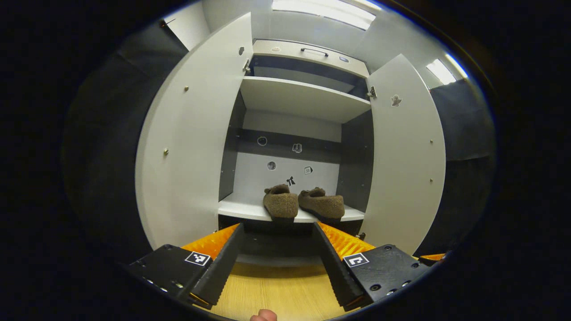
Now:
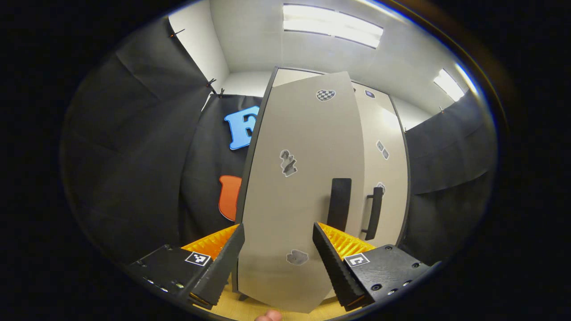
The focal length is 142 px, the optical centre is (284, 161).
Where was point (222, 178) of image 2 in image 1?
hidden
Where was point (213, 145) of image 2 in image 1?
hidden
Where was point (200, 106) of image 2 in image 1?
hidden
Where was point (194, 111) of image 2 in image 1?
hidden
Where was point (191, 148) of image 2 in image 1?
hidden
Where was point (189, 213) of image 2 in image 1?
hidden
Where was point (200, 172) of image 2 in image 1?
hidden
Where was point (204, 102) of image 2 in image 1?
hidden
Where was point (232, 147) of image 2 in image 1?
hidden
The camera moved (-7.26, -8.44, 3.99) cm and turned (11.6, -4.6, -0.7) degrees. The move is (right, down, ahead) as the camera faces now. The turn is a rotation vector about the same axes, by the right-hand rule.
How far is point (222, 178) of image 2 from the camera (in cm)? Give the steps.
Match in image 1: hidden, so can't triangulate
Depth by eye ≈ 80.4 cm
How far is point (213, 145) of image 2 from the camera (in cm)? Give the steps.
Match in image 1: hidden, so can't triangulate
Depth by eye ≈ 84.7 cm
